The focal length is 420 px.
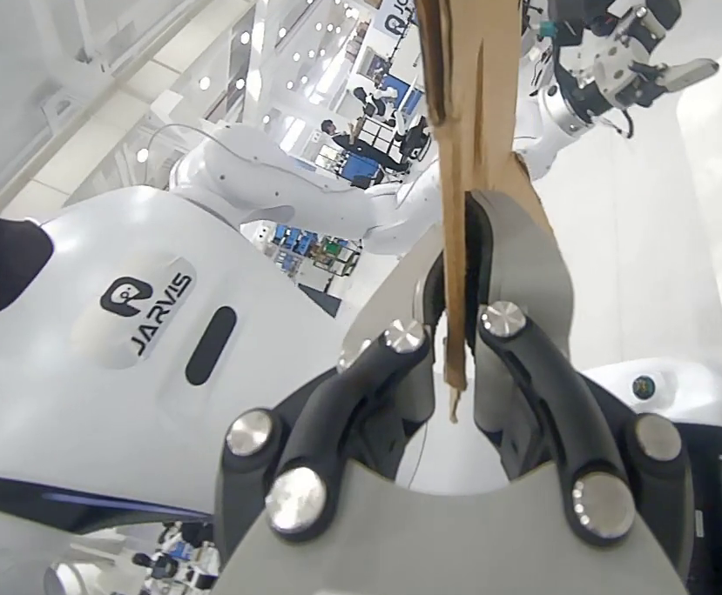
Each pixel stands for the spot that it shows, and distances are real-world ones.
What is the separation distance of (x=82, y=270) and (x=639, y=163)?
1.753 metres

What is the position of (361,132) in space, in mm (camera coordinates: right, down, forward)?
(39, -2171, 5351)

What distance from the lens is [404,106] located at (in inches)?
198.44

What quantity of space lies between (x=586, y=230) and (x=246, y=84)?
18.859 feet

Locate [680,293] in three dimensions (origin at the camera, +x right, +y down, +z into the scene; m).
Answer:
(0.965, 0.006, 1.109)

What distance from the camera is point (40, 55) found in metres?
4.408

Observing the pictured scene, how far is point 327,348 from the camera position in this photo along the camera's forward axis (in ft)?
1.608

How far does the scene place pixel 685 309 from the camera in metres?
1.082

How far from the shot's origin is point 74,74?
4.833m

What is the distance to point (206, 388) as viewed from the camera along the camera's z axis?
38.8cm

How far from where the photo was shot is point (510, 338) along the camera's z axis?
82 millimetres

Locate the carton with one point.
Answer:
(459, 41)

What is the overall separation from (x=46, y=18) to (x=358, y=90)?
11.286 ft

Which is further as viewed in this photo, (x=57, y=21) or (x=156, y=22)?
(x=156, y=22)

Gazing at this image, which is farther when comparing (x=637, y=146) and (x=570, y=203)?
(x=570, y=203)

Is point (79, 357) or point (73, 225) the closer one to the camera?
point (79, 357)

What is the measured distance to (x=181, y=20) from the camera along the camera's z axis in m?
5.190

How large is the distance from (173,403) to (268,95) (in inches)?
256.87
